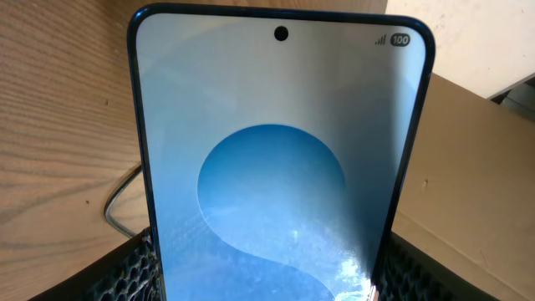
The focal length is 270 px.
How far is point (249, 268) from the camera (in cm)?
8.9
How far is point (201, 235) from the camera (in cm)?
8.5
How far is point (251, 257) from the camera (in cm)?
8.8
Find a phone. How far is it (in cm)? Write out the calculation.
Position in the image: (279, 91)
Endpoints: (141, 151), (408, 159)
Size in pixels = √((408 − 141)² + (159 − 151)²) = 267 px
Actual size ≈ 7.5 cm
Distance from the camera = focal length × actual size / size in pixels = 270 × 7.5 / 267 = 7.6 cm
